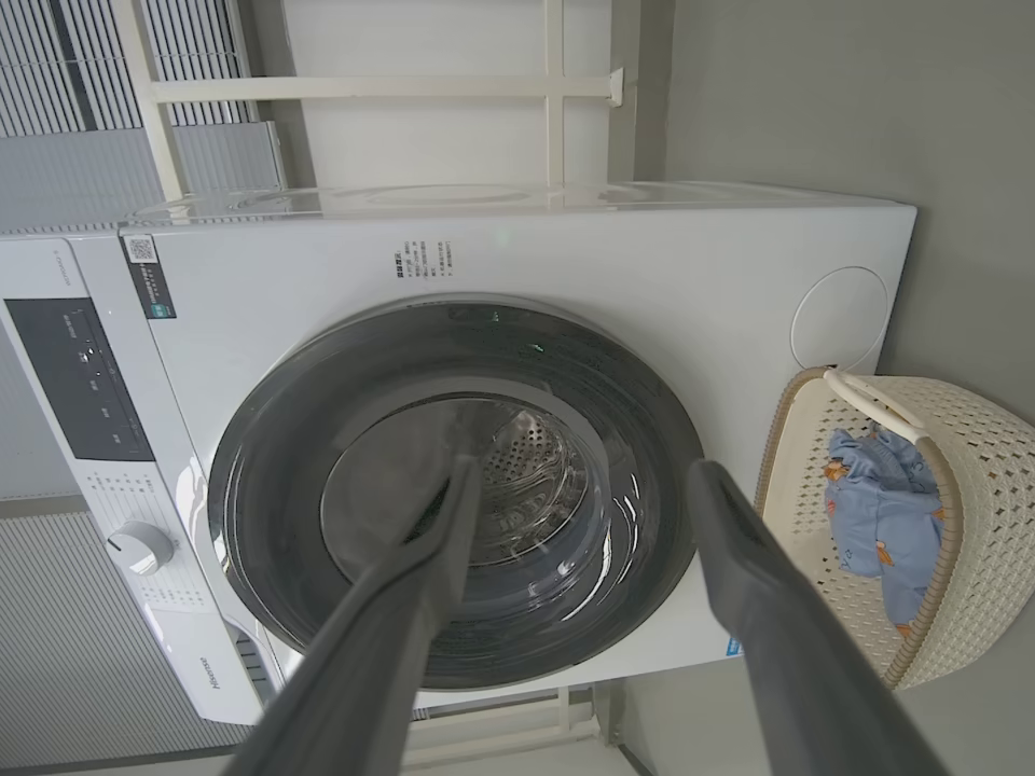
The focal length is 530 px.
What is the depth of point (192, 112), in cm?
94.4
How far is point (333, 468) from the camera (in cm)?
47.5
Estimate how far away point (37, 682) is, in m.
1.34
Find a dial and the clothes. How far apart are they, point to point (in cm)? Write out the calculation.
Dial: at (139, 548), depth ≈ 47.7 cm
Clothes: at (881, 527), depth ≈ 42.2 cm
Difference in the image plane ≈ 64.6 cm
Depth difference = 47.7 - 42.2 = 5.5 cm
Distance = √(difference in the image plane² + depth difference²) = √(64.6² + 5.5²) = 64.8 cm
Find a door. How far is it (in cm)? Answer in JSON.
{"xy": [277, 518], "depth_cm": 46.8}
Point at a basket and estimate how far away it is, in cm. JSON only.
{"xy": [1010, 507], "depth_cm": 34.5}
